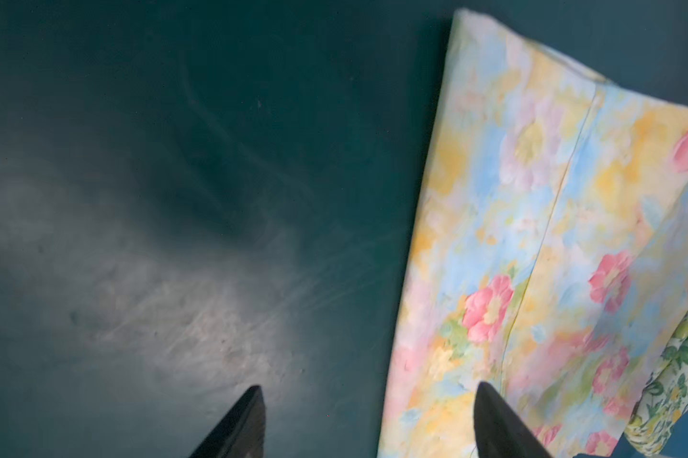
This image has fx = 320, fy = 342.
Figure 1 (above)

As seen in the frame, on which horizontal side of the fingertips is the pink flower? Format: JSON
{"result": "right"}
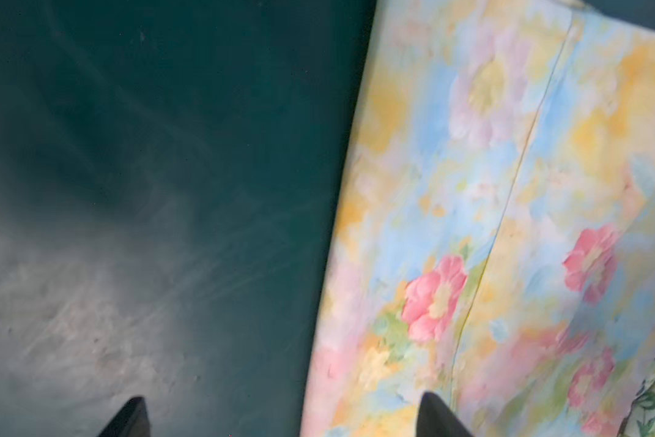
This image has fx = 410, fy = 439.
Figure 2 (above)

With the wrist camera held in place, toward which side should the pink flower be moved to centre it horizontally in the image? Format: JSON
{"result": "left"}
